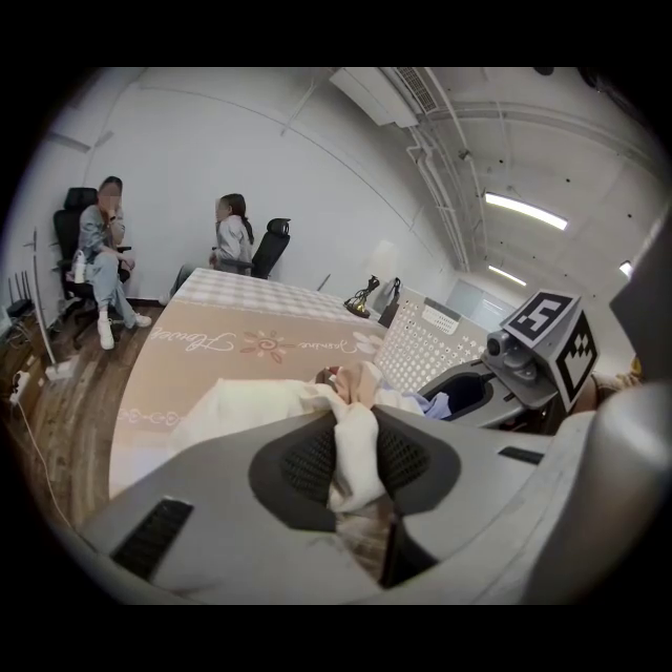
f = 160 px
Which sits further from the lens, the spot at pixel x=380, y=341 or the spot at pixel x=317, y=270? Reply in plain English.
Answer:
The spot at pixel x=317, y=270 is the farther one.
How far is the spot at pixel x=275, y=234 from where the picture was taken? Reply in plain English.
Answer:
About 117.8 centimeters.
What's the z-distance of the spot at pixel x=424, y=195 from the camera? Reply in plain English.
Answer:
The spot at pixel x=424, y=195 sits about 229.6 centimeters away.
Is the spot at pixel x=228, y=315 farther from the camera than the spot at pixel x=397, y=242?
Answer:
Nope.
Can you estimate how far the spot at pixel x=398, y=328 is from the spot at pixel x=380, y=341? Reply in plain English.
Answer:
roughly 24.1 centimeters
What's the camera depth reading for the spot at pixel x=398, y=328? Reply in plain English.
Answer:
It's about 35.2 centimeters away.
